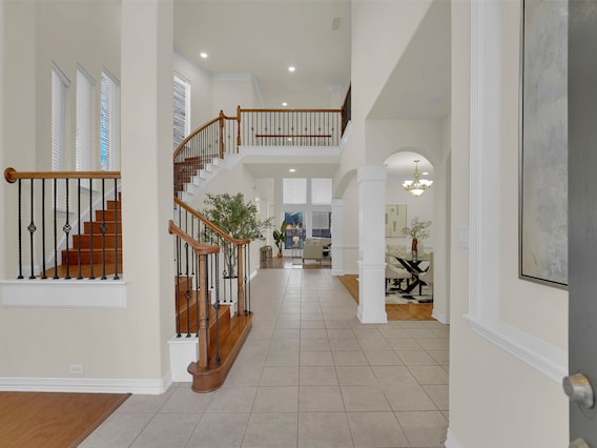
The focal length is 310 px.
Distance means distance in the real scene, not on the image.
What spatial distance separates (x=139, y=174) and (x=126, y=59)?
94 cm

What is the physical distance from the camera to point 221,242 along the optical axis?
525cm

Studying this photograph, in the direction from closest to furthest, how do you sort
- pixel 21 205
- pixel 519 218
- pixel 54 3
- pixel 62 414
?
pixel 519 218 < pixel 62 414 < pixel 21 205 < pixel 54 3

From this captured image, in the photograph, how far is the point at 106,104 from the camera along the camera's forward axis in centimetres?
548

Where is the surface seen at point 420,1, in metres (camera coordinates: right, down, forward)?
(0.88, -1.60, 2.22)

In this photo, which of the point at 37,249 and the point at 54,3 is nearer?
the point at 37,249

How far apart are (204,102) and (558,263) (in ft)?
30.4

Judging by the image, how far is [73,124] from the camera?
4366mm

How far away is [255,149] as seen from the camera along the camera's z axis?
765 cm

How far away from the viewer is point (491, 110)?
5.09 feet

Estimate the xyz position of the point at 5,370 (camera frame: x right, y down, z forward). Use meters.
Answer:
(-2.39, 1.20, 2.59)

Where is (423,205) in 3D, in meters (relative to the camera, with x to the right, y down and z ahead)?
(4.13, -0.60, 10.23)

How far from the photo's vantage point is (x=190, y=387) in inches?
104

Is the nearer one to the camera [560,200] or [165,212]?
[560,200]

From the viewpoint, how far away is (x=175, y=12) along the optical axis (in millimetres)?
6557

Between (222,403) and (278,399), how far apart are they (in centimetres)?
43

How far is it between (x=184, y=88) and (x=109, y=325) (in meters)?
7.49

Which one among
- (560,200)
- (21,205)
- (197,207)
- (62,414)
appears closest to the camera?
(560,200)

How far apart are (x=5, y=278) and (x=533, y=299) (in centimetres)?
366

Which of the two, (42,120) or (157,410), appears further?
(42,120)

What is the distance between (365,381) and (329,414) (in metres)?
0.62

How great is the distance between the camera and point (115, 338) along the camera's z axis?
2.58 metres

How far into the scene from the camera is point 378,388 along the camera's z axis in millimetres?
2632
